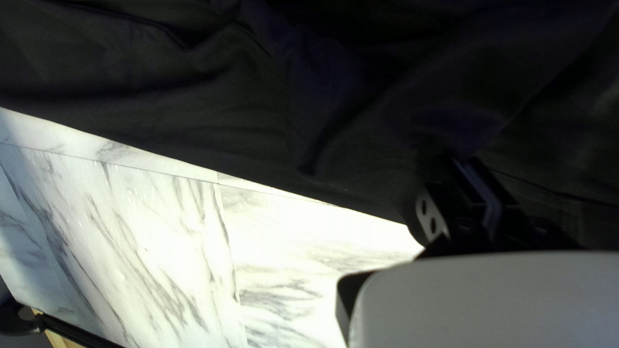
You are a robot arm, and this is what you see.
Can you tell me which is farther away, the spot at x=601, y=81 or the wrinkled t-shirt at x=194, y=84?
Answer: That's the wrinkled t-shirt at x=194, y=84.
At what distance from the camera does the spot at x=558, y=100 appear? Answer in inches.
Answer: Close to 6.2 inches.
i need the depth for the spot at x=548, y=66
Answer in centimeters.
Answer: It's about 14.6 centimeters away.
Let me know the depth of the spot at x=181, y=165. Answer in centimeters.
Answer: Roughly 28.4 centimeters.
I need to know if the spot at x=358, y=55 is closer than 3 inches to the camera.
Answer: No.
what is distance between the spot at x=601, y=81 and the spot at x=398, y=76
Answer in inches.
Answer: About 3.3 inches, straight-line.
